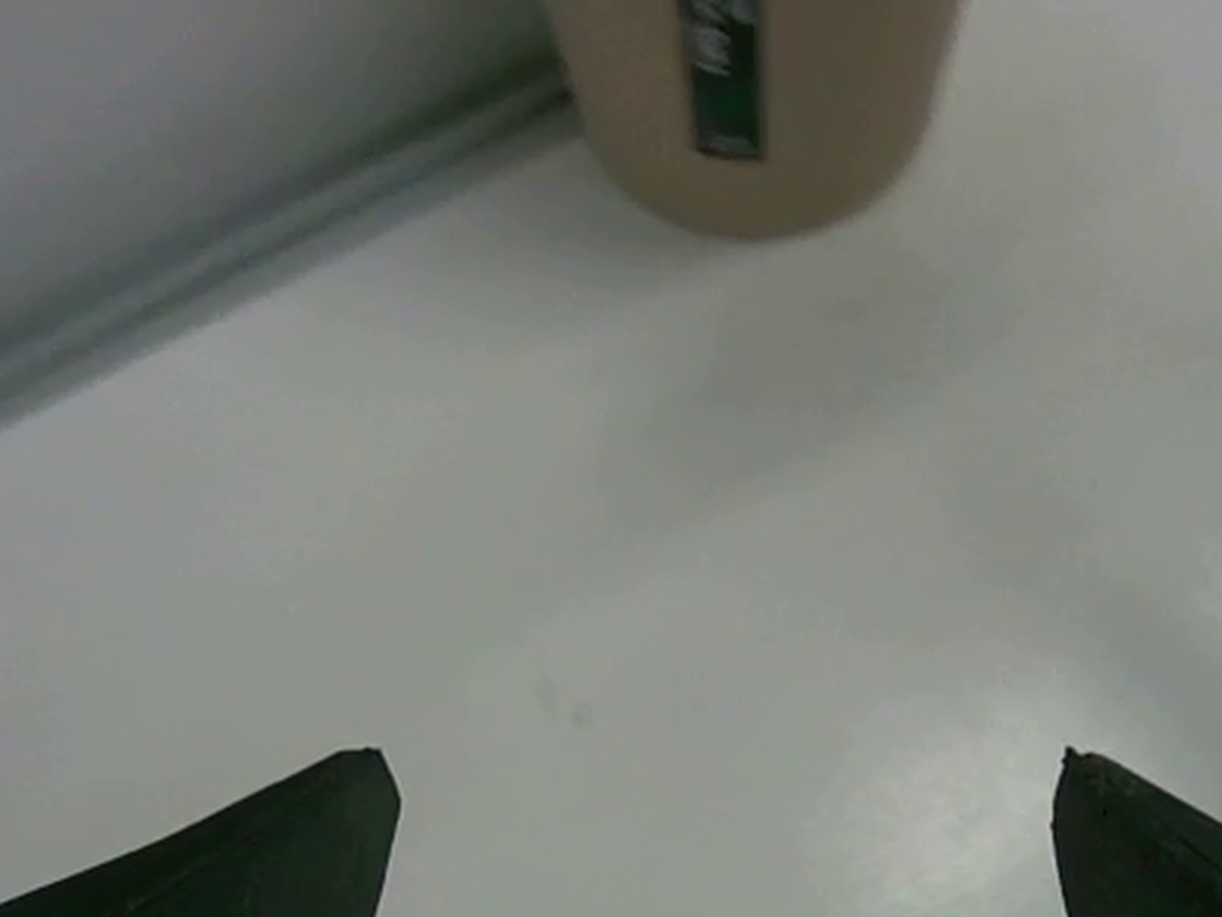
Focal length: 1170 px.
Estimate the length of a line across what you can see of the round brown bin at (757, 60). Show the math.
Actual size ≈ 14.3 cm
Opposite edges: (570, 78), (938, 78)
Apparent size = 938 - 570 = 368 px
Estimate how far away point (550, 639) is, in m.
0.453
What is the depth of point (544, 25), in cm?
53.2
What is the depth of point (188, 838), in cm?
11.1
